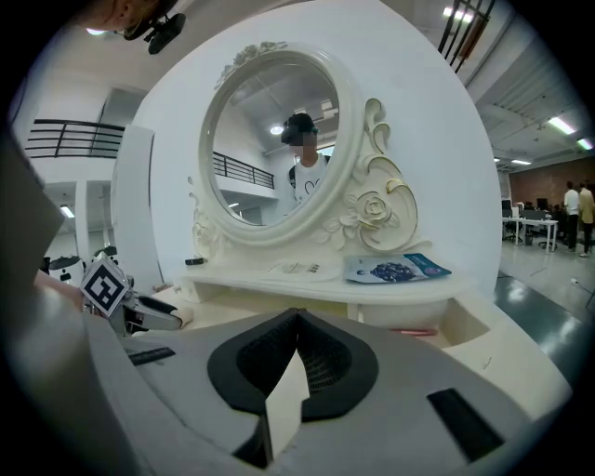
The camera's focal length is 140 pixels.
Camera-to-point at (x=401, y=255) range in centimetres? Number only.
22.9
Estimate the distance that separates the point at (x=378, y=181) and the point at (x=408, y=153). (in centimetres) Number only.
12.2
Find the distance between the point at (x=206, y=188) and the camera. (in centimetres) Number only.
39.7
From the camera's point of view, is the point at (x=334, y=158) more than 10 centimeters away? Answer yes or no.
Yes.
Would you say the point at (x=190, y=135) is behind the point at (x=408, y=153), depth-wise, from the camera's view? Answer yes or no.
Yes.
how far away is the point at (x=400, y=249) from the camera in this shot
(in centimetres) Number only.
22.9
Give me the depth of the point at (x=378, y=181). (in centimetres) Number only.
22.7
